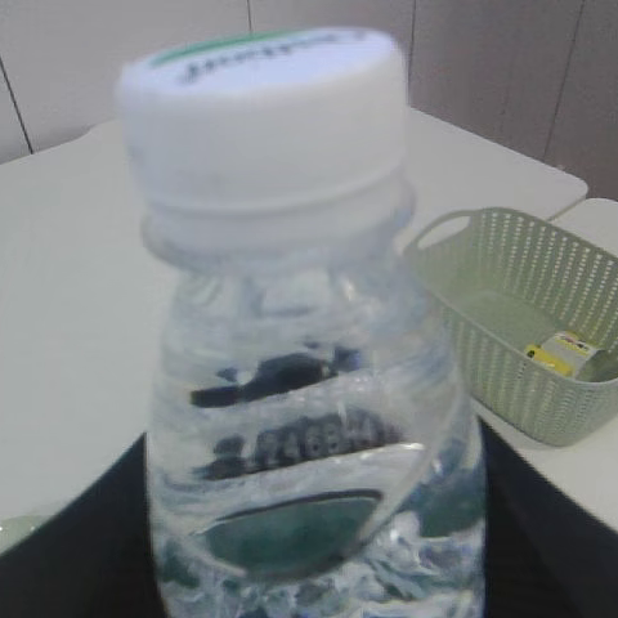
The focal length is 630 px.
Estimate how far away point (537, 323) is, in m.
0.611
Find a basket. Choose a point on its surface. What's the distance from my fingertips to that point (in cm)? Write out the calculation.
Where the fingertips would meet: at (320, 454), depth ≈ 12.0 cm
Basket: at (511, 280), depth ≈ 63.0 cm
Forward = object depth - fingertip depth = 63.0 - 12.0 = 51.0 cm
Right of the fingertips ≈ 19.9 cm
Down from the fingertips ≈ -3.9 cm
Total distance = √(forward² + right² + down²) = √(51.0² + 19.9² + (-3.9)²) = 54.9 cm
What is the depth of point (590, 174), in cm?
187.6
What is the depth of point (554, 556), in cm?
7.3
